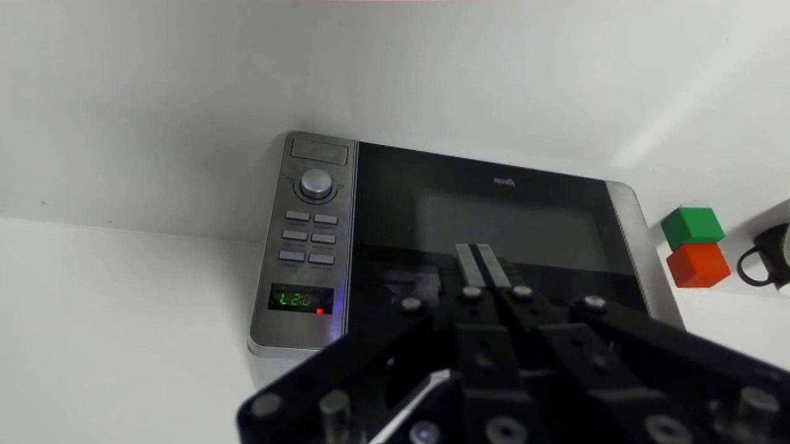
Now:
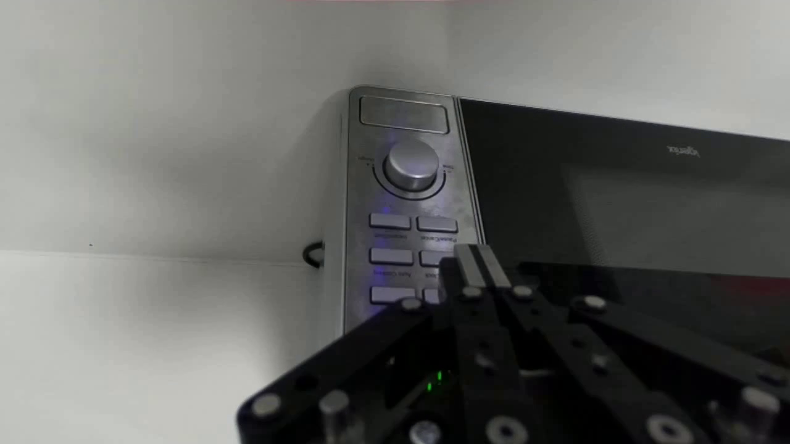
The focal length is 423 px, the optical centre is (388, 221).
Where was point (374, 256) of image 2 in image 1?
[284, 235]
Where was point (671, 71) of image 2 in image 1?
[493, 132]
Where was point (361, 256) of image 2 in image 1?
[277, 234]
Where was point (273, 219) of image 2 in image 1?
[243, 210]
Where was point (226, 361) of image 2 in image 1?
[204, 311]
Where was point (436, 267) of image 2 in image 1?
[320, 243]
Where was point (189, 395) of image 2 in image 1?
[175, 332]
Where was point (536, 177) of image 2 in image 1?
[396, 194]
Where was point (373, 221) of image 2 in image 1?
[287, 215]
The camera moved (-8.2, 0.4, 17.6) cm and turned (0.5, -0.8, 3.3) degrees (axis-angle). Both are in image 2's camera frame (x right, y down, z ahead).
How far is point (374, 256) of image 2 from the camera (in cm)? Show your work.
Match in image 1: (284, 235)
Lens distortion: small
Corrected for the turn = (284, 235) rotated by (-0.5, 0.8, -3.3) degrees = (291, 244)
Parallax in x = 291 − 374 = -83 px
Pixels from centre = 291 − 388 = -97 px
Depth = (focal length × move right − pixels from centre × move ahead) ÷ parallax = (423 × (-8.2) − (-97) × 17.6) ÷ (-83) = (-3468.6 − (-1707.2)) ÷ (-83) = -1761.4 ÷ (-83) = 21.2 cm
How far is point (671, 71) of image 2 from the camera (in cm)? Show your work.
Match in image 1: (493, 132)
Lens distortion: small
Corrected for the turn = (493, 132) rotated by (-0.5, 0.8, -3.3) degrees = (494, 129)
Parallax in x = 494 − 671 = -177 px
Pixels from centre = 494 − 388 = 106 px
Depth = (focal length × move right − pixels from centre × move ahead) ÷ parallax = (423 × (-8.2) − 106 × 17.6) ÷ (-177) = (-3468.6 − 1865.6) ÷ (-177) = -5334.2 ÷ (-177) = 30.1 cm
